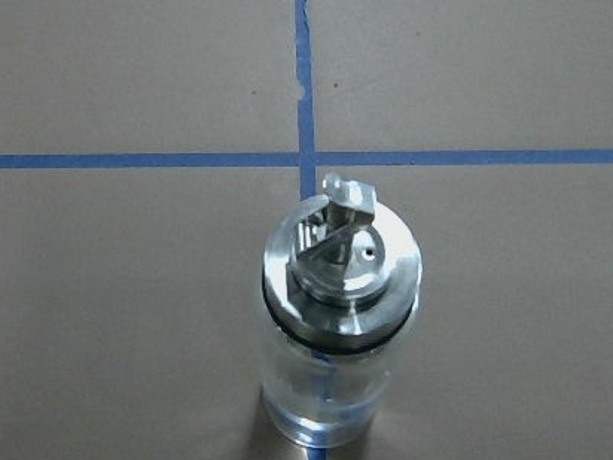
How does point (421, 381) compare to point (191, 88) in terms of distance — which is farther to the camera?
point (191, 88)

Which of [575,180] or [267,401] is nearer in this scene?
[267,401]

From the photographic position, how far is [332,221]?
7.78 inches

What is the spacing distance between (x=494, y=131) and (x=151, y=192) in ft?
0.733

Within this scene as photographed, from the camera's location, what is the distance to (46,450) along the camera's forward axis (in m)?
0.352

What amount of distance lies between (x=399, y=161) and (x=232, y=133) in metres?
0.108

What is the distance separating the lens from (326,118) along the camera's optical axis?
1.481 feet

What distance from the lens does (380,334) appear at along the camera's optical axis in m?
0.225

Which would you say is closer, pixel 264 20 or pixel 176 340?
pixel 176 340

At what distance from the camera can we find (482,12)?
0.497 metres

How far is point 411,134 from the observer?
450 mm

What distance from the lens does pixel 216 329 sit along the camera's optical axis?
38.6 cm

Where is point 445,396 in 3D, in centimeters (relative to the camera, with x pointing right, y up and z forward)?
(7.4, -8.9, 37.8)

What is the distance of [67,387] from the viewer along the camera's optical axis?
36.7 cm

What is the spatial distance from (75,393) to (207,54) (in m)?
0.241

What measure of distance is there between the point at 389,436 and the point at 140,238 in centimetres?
18.0

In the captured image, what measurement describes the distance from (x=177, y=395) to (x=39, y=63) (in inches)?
9.89

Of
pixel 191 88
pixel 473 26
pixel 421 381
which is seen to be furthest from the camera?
pixel 473 26

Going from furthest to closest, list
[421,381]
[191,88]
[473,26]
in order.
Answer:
1. [473,26]
2. [191,88]
3. [421,381]

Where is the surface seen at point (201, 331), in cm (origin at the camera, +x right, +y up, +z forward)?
(-5.9, -5.7, 38.5)

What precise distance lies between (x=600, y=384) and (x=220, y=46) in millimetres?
315

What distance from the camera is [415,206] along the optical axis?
0.427 meters

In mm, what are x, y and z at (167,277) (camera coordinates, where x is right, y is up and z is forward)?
(-81, -28, 397)
